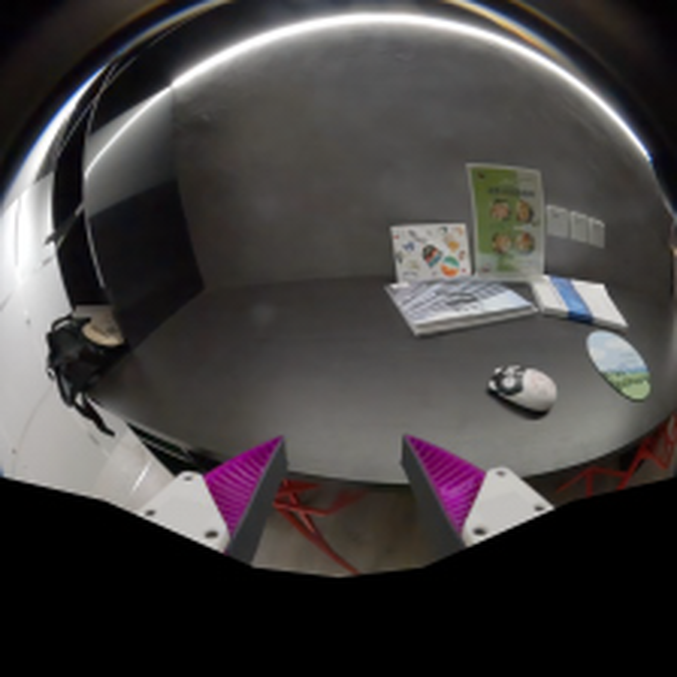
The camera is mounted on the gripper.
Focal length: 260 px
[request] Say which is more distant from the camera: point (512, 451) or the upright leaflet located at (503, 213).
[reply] upright leaflet located at (503, 213)
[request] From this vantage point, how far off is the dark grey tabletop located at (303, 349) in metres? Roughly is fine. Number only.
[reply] 0.48
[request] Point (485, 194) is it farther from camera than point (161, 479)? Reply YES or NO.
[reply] NO.
